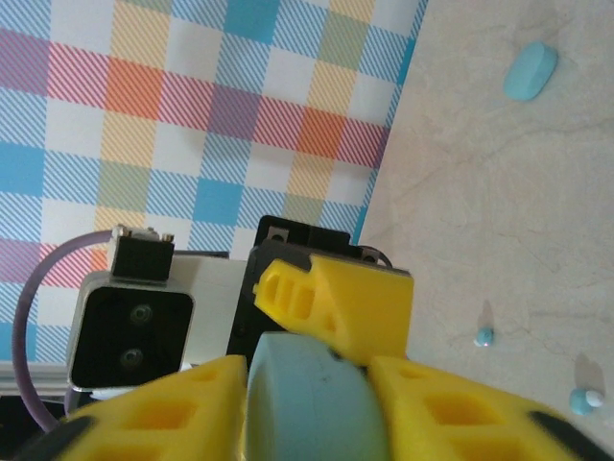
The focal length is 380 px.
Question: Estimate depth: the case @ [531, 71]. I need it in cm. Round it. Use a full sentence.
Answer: Looking through the camera, the case @ [531, 71] is about 40 cm away.

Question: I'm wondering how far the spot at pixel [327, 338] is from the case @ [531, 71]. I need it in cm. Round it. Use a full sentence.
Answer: The spot at pixel [327, 338] lies at a distance from the case @ [531, 71] of about 43 cm.

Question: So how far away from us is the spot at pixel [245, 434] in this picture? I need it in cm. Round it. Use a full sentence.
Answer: The spot at pixel [245, 434] has a depth from the camera of 9 cm.

